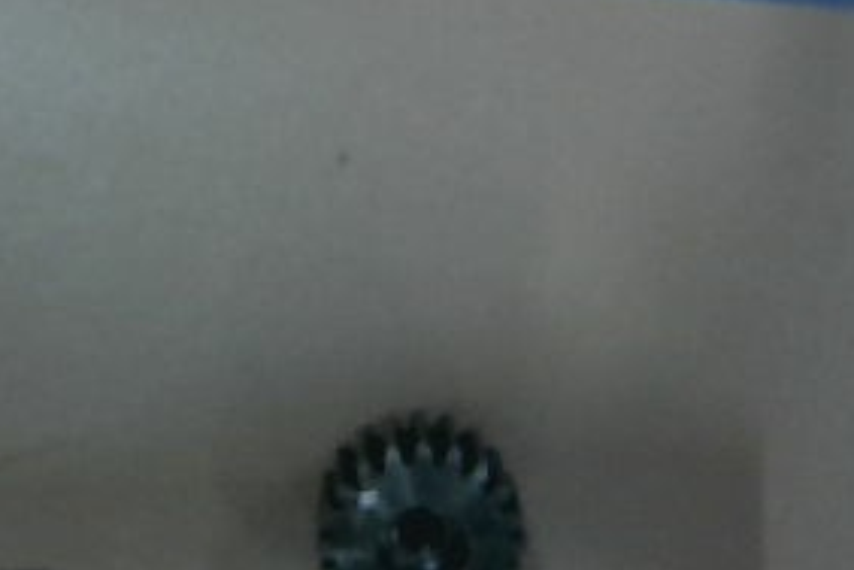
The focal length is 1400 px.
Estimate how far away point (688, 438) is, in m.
0.156
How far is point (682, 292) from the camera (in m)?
0.154
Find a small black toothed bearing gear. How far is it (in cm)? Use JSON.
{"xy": [422, 535], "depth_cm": 15.0}
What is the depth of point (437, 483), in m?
0.149
